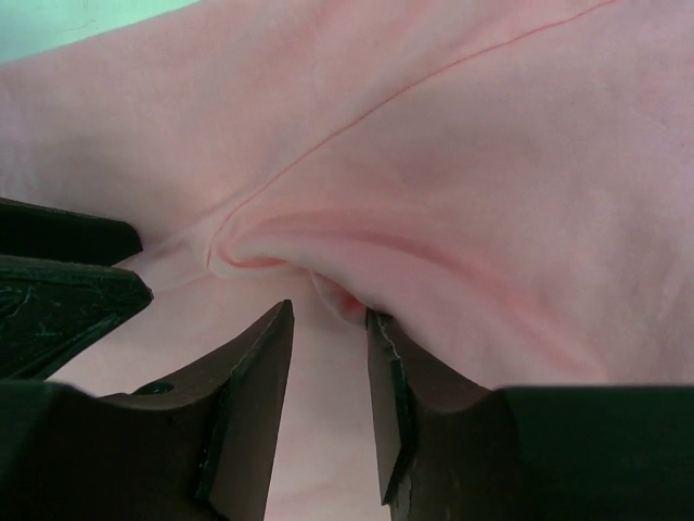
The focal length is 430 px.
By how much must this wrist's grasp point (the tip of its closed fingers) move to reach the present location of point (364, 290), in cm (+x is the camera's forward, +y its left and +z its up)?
(0.1, -1.2, 0.8)

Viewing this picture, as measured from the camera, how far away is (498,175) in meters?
0.138

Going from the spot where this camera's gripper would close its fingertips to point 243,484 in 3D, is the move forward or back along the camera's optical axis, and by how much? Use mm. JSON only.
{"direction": "back", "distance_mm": 69}

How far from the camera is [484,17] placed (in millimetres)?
129

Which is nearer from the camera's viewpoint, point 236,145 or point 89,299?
point 89,299

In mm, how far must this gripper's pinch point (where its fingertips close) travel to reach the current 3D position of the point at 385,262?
27

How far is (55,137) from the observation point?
19.4 centimetres

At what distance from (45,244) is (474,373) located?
0.180 meters

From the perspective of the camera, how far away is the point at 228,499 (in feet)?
0.245

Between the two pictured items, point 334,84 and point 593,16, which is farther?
point 334,84

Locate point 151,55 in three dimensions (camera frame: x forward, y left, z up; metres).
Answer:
(0.169, 0.079, 0.085)

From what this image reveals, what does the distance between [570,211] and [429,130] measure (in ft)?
0.171

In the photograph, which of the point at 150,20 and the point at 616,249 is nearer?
the point at 616,249

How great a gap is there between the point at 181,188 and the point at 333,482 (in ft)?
0.485

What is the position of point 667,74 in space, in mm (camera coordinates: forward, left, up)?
(119, -91, 55)

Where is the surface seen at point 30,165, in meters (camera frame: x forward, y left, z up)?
(0.203, 0.153, 0.049)

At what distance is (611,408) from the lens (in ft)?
0.111

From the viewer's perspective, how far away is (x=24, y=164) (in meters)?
0.204

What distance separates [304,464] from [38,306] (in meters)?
0.130

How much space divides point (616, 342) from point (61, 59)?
9.71 inches

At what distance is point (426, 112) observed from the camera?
0.459 feet

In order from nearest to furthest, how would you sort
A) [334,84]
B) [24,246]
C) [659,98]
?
1. [659,98]
2. [334,84]
3. [24,246]

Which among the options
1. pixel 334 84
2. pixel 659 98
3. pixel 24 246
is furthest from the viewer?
pixel 24 246

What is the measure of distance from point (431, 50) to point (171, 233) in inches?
5.01

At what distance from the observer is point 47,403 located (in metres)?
0.033

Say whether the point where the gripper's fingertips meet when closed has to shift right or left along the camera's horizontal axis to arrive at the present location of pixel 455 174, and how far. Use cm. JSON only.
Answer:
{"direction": "right", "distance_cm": 4.3}

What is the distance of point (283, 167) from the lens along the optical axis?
6.32 inches
